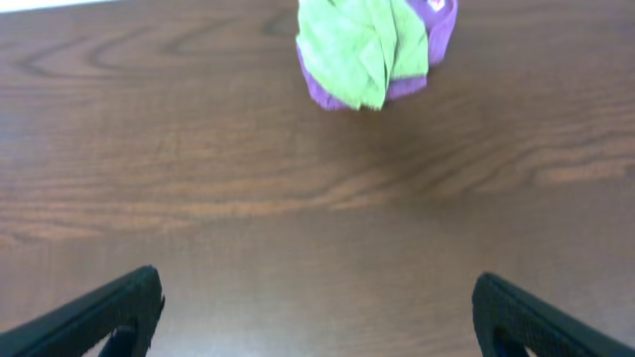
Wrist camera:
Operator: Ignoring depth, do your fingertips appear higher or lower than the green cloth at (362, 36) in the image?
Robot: lower
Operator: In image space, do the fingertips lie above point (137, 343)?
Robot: yes
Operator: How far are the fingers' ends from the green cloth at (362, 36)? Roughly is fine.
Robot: 0.32 metres
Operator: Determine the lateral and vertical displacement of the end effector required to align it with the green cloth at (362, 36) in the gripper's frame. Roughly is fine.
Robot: right 0.05 metres, up 0.07 metres
